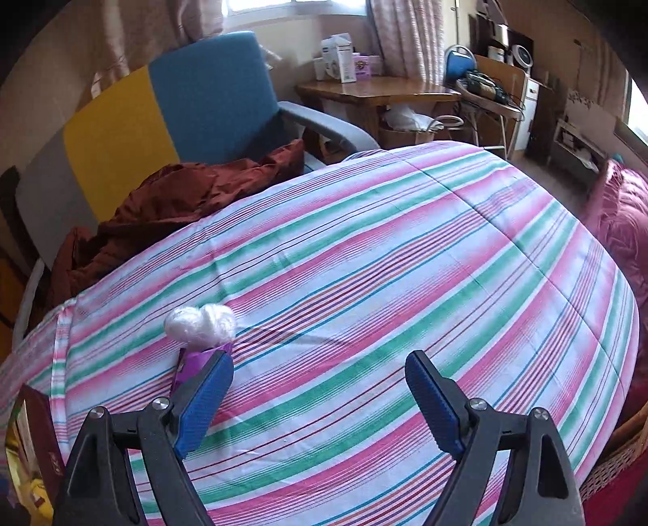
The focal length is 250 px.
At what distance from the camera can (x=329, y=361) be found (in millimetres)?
195

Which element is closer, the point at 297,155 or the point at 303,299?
the point at 303,299

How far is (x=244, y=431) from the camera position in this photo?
0.547 feet

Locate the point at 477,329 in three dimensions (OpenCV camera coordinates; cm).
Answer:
(14.3, 4.2, 18.9)

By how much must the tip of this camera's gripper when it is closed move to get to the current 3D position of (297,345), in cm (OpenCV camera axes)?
(-1.9, 1.7, 7.8)

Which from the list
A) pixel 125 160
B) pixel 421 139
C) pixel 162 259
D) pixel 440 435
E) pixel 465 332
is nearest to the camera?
pixel 440 435

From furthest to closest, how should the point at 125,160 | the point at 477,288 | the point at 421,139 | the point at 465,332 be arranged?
the point at 421,139 > the point at 125,160 > the point at 477,288 > the point at 465,332

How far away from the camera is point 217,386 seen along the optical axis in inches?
3.72

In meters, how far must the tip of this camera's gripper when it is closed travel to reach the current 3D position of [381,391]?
0.080

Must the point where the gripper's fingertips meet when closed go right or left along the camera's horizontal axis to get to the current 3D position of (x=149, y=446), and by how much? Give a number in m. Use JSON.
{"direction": "left", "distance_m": 0.050}

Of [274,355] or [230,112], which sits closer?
[274,355]

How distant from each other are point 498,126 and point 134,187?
1.978 meters

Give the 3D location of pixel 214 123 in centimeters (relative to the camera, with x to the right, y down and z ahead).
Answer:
(-33.1, -50.9, 62.5)

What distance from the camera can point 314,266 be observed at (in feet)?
0.838

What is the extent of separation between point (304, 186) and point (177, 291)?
226 millimetres

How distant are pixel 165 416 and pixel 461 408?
0.100 metres

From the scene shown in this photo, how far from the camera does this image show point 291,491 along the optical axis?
13.4 centimetres

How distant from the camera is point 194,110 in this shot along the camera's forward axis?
570mm

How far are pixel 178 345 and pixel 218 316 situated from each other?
0.212 ft

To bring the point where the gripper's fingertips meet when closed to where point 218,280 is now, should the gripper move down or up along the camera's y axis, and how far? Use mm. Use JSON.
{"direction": "up", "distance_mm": 39}

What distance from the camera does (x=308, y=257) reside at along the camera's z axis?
26.3cm

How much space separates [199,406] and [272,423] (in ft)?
0.368

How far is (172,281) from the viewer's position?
10.62 inches

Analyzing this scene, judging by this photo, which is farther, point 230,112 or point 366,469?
point 230,112

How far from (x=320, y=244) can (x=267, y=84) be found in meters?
0.726

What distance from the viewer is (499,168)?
0.338m

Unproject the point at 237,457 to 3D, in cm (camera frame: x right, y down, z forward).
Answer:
(-6.4, 13.7, 15.3)
